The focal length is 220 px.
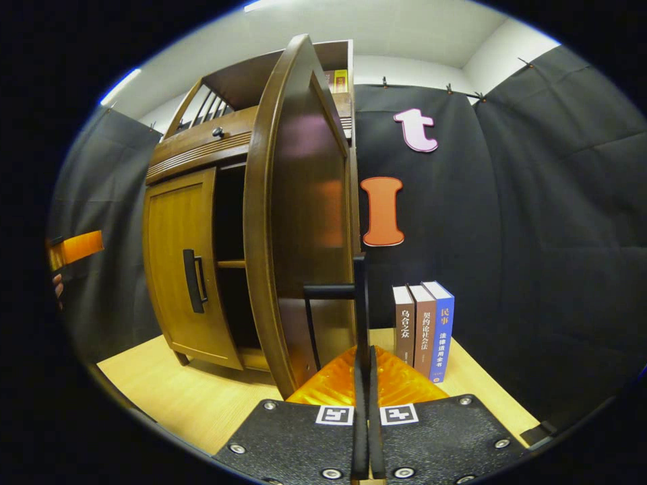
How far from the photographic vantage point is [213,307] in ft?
1.385

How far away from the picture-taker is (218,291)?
0.420 metres

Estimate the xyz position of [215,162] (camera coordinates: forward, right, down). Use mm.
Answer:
(414, -253, -202)

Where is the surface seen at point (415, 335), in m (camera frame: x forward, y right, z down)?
(0.386, 0.188, 0.224)

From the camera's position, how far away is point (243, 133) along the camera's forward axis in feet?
1.320

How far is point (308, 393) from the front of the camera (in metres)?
0.078

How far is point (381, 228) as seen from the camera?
861 millimetres

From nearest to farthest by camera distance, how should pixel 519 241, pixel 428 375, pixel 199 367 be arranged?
pixel 428 375 < pixel 199 367 < pixel 519 241

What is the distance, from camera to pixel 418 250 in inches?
33.15

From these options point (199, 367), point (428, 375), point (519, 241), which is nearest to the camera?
point (428, 375)

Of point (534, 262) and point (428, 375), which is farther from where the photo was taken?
point (534, 262)

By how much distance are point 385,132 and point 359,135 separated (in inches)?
4.92

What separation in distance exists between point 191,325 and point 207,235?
0.882ft

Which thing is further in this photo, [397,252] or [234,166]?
[397,252]

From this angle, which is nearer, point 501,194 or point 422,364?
point 422,364

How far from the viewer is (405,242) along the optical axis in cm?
85.0

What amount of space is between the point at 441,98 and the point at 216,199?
49.21 inches

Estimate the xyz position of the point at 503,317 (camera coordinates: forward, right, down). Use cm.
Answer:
(74.1, 89.5, 43.9)

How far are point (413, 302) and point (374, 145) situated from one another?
0.795 m

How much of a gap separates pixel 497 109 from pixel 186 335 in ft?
5.622

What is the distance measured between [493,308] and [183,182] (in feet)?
4.386

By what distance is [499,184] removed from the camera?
759 mm

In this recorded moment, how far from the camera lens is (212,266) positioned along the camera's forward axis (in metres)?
0.419
